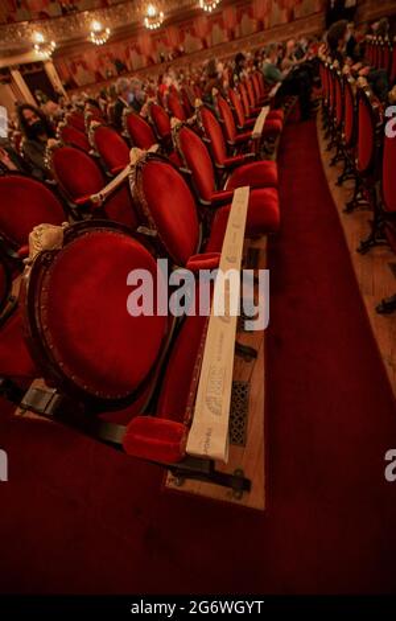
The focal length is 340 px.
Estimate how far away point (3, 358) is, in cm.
119.1
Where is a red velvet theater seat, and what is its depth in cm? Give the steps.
Pixel: (111, 338)
Edges: (66, 233), (177, 460)
Size in the image = sqrt((177 - 66)^2 + (460 - 233)^2) = 253 px
Actual size ≈ 65.0 cm
Depth = focal length * actual size / size in the image = 340 * 65.0 / 253 = 87.4 cm
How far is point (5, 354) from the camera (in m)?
1.204
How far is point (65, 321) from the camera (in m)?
0.805
